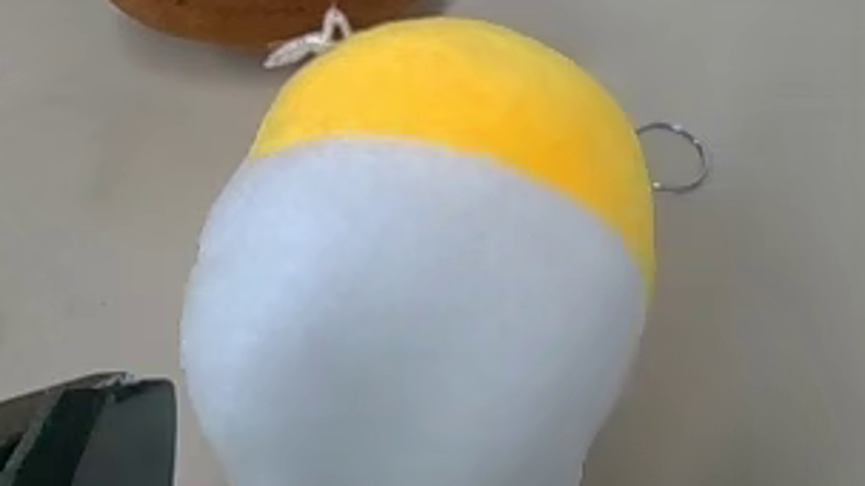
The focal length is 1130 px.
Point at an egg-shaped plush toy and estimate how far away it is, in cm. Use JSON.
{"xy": [418, 295], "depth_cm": 13.1}
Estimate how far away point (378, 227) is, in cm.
13.2
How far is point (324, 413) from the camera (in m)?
0.132
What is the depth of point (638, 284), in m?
0.145
